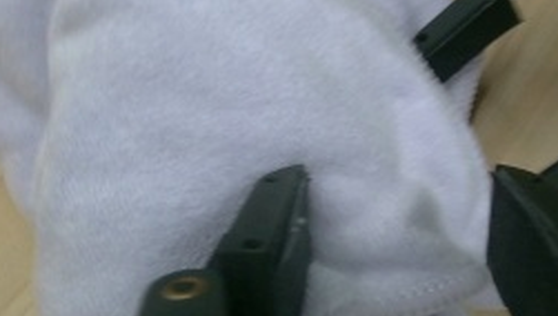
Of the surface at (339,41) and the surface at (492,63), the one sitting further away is the surface at (492,63).
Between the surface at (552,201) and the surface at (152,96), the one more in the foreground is the surface at (552,201).
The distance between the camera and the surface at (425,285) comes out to 0.094m.
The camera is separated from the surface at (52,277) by 0.098m.
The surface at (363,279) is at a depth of 0.094m.
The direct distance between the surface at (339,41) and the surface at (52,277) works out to 0.076m.
